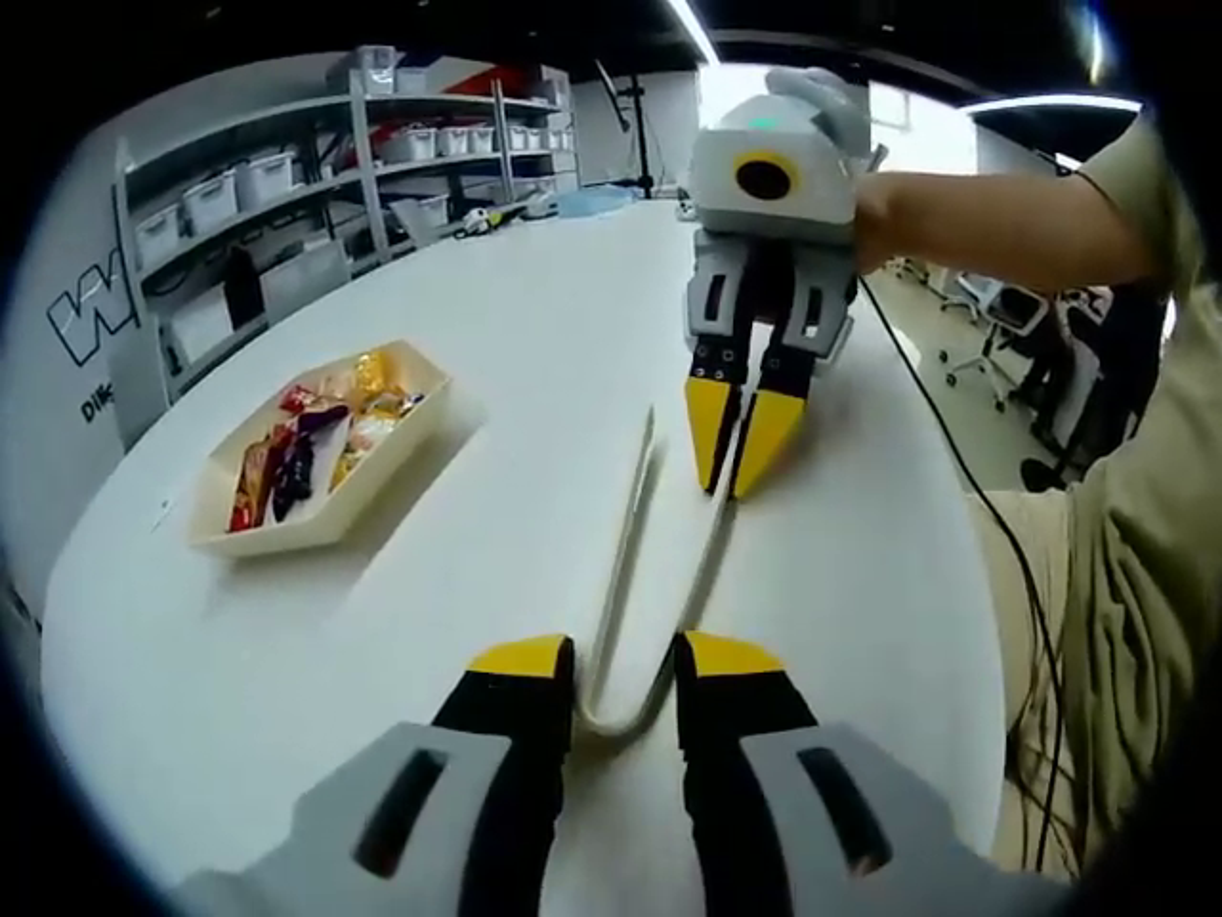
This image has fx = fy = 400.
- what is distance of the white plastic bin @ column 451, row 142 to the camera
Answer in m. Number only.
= 2.076
